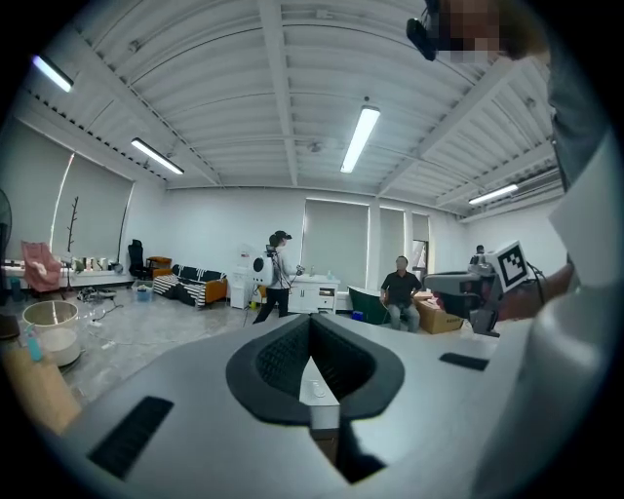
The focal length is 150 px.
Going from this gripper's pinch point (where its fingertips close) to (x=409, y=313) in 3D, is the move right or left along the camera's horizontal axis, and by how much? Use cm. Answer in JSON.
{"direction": "right", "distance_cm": 140.8}

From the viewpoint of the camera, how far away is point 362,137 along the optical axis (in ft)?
4.63

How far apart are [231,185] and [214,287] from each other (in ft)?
7.55

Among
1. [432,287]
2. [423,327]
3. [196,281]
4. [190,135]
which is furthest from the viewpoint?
[196,281]

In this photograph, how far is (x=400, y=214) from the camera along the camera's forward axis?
3.54 m

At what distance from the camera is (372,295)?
2323 millimetres

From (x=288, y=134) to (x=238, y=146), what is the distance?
3.459 ft

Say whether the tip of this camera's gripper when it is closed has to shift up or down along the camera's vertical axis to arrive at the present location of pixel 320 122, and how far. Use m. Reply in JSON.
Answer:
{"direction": "up", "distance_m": 1.646}

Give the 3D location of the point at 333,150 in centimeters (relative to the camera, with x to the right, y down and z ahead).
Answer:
(40.3, -153.7, 217.6)

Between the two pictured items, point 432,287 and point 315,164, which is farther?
point 315,164

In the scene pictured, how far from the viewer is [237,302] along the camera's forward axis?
2.74 meters

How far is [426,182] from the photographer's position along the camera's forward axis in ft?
8.53

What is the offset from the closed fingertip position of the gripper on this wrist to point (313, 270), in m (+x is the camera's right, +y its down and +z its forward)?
(0.074, 0.525, 2.959)

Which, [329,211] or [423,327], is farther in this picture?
[329,211]

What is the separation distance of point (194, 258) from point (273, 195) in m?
2.52

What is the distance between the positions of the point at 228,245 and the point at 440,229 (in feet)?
18.66

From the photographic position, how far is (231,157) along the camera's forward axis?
237.4 cm

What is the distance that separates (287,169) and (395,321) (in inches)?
129.02

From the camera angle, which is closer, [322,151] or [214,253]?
[322,151]

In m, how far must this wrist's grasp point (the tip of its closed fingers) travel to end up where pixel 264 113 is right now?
2.24

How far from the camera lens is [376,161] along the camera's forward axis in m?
2.29

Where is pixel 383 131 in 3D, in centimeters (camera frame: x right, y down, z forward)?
(101.3, -153.8, 158.9)

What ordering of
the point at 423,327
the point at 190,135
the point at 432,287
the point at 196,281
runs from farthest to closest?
the point at 196,281 → the point at 423,327 → the point at 190,135 → the point at 432,287

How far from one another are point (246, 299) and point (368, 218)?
339.0 centimetres

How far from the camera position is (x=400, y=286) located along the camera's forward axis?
2074mm

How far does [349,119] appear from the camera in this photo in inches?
59.14

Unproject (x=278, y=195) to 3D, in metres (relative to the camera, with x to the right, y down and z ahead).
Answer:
(-0.740, -1.138, 3.347)
